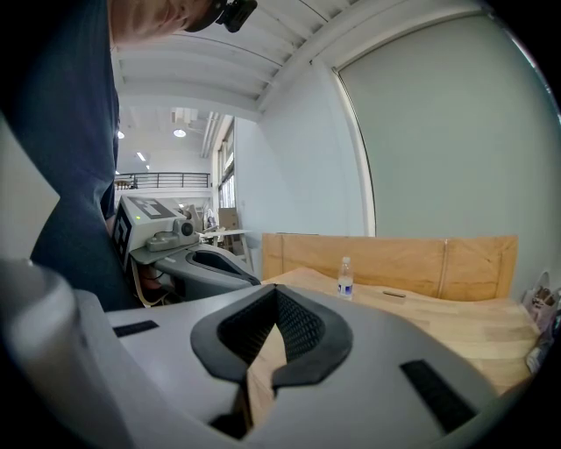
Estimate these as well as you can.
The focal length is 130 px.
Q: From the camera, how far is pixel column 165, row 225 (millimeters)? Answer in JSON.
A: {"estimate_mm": 130}
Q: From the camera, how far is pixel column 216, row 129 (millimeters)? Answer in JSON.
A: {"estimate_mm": 4454}
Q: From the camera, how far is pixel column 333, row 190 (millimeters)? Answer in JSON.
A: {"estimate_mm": 913}
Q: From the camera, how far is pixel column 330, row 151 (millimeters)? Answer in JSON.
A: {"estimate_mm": 895}
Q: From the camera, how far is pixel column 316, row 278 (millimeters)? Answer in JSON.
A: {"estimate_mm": 849}
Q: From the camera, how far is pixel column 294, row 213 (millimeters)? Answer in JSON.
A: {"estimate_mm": 1280}
